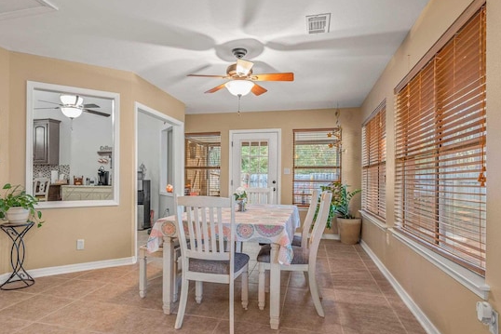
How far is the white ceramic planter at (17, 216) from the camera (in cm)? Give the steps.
Edges: (5, 215), (29, 215)
Real size ≈ 24.1 cm
Size in pixels = 29 - 5 = 24 px
Focal length ≈ 310 px
Depth = focal length * real size / size in pixels = 310 * 24.1 / 24 = 311.3 cm
